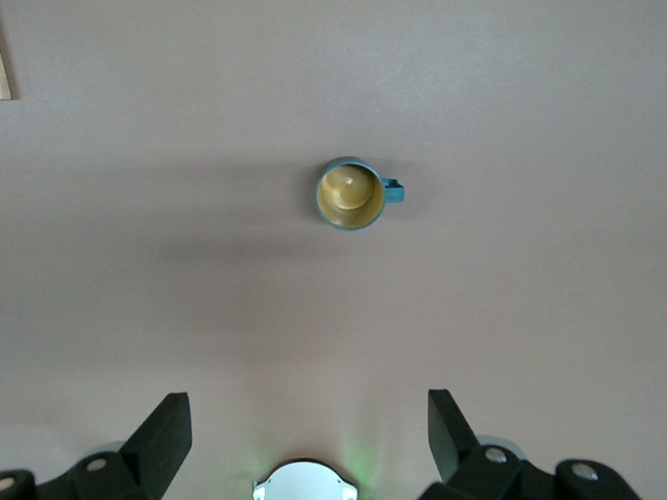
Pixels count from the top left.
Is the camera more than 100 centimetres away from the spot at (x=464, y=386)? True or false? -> false
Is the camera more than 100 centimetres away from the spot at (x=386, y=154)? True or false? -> false
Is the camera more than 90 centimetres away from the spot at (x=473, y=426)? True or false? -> false
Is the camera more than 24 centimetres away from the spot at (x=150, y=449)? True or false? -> false
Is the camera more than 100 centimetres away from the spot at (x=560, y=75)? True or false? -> false
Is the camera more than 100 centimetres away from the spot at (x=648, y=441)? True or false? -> false
